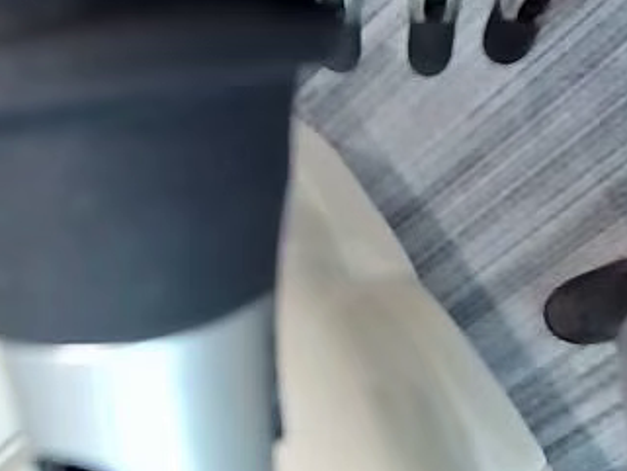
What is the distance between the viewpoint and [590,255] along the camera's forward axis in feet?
1.725

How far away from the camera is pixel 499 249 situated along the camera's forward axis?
1.853ft

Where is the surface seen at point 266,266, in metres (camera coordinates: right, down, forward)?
(-0.007, 0.004, 0.083)

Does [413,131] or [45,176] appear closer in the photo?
[45,176]

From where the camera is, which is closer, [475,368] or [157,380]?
[157,380]

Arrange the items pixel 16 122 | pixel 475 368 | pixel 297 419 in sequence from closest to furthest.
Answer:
pixel 16 122
pixel 297 419
pixel 475 368

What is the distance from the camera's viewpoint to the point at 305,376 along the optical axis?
29.7cm

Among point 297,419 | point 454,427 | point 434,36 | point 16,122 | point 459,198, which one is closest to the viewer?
point 16,122

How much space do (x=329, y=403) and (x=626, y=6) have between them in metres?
0.459

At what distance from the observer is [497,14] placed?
167 mm

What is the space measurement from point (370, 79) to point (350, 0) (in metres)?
0.498

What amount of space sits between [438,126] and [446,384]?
301 mm

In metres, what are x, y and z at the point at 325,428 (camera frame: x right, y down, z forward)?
(0.006, 0.093, 0.288)

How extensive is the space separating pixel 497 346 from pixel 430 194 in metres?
0.163

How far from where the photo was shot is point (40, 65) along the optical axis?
0.052 meters

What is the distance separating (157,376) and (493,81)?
1.863 feet

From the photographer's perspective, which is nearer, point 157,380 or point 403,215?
point 157,380

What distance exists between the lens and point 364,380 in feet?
1.037

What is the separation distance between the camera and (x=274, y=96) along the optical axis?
2.51 inches

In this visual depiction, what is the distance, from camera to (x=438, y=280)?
59.3cm

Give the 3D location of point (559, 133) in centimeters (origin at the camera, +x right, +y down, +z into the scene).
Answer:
(23.1, -9.6, 54.0)

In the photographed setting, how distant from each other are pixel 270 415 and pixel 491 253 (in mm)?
519

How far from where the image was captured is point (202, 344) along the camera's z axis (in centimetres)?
7.3
